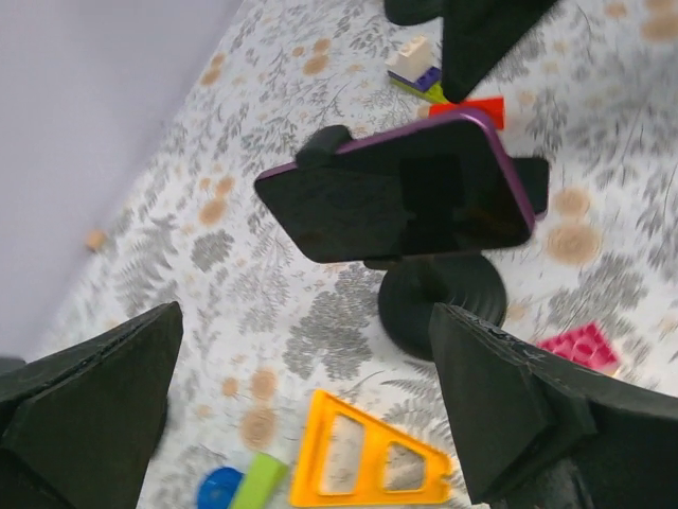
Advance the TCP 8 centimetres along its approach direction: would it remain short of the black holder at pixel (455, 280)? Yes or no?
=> yes
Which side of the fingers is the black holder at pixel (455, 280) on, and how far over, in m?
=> 0.130 metres to the right
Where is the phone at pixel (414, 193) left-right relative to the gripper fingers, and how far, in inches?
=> 2.0 inches to the right
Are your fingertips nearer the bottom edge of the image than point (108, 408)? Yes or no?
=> no
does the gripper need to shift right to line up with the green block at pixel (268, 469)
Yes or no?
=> no
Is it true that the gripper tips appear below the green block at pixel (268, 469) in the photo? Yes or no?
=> no
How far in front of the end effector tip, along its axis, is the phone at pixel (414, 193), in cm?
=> 7.5 centimetres
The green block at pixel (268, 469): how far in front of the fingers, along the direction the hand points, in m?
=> 0.028 metres
